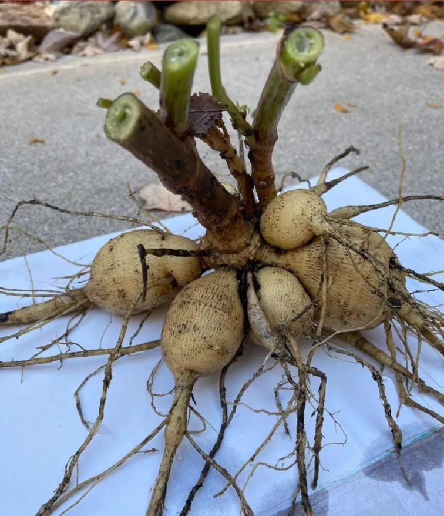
**Question:** How long would a straight line from the small reddish leaf at (203, 113) to the fallen dry leaf at (161, 200) be? Answer in a sentence.
**Answer:** That's roughly 32.9 centimetres.

**Question:** Give your best guess for how wide the brown woody stem at (178, 171) is. Tell me briefly.
**Answer:** Best guess: 2.9 centimetres.

**Question:** Am I right that the small reddish leaf at (203, 113) is wider than 5 centimetres?
**Answer:** no

**Question:** What is the longest dimension of the green stem at (276, 101)? Tell me briefly.
**Answer:** Probably 12.3 centimetres.

**Question:** Could you work out the distance between the green stem at (276, 101) and the brown woody stem at (178, 171)? Answer in a sentence.
**Answer:** It comes to 8.4 centimetres.

**Question:** What distance separates the green stem at (276, 101) from the camera? Answer in a sentence.
**Answer:** I'd estimate 50.8 centimetres.

